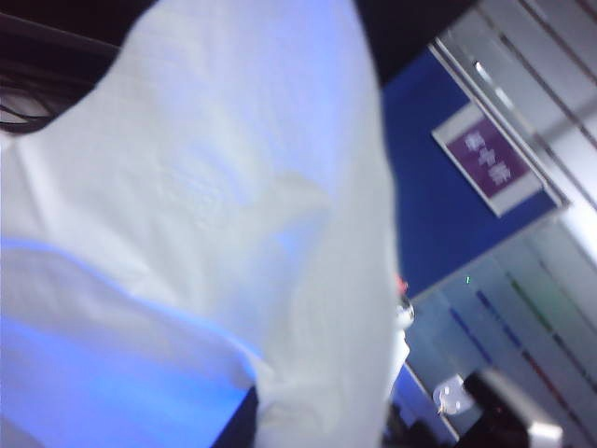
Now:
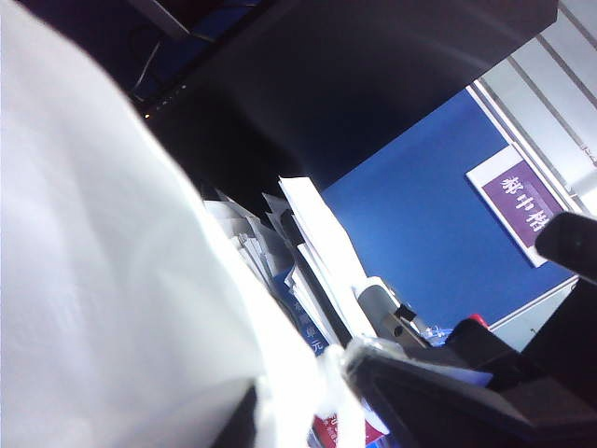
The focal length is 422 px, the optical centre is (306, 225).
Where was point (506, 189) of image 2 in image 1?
[469, 146]
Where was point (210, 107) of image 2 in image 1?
hidden
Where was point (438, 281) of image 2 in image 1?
[409, 234]
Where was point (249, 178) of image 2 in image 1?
hidden
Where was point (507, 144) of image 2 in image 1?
[469, 99]
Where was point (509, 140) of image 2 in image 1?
[470, 95]
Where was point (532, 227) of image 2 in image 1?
[495, 181]
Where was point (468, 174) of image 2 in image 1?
[433, 132]
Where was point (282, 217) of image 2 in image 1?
hidden
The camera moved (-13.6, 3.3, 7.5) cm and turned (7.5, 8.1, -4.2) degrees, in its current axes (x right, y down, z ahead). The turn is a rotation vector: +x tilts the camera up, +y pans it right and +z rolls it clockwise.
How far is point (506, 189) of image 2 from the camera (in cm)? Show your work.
In image 1: (469, 146)
Lens distortion: small
With the camera's turn undone = (469, 146) rotated by (-7.5, -8.1, 4.2) degrees = (405, 214)
Shift in x = 405 − 506 = -101 px
Pixels from centre = 405 − 306 = 99 px
Depth = (focal length × move right − pixels from centre × move ahead) / shift = (422 × (-13.6) − 99 × 7.5) / (-101) = (-5739.2 − 742.5) / (-101) = -6481.7 / (-101) = 64.2 cm
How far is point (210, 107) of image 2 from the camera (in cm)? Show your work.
In image 1: hidden, so can't triangulate
Depth by eye ≈ 42.8 cm
